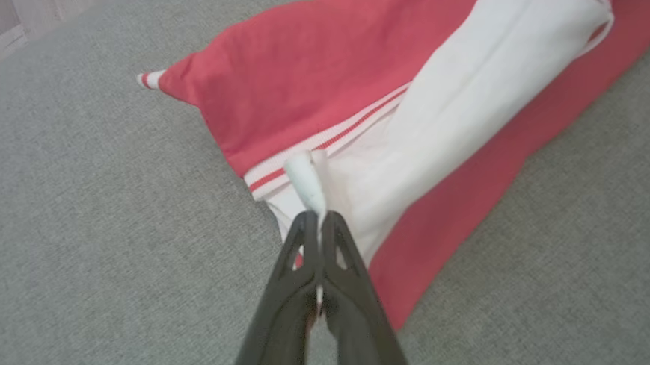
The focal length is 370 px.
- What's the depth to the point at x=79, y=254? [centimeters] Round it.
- It's about 17 cm away.
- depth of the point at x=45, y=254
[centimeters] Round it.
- Looks like 18 cm.
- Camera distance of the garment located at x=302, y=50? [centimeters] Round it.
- It's roughly 18 cm from the lens.
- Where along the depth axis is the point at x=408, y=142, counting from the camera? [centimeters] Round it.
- Estimated at 13 cm.
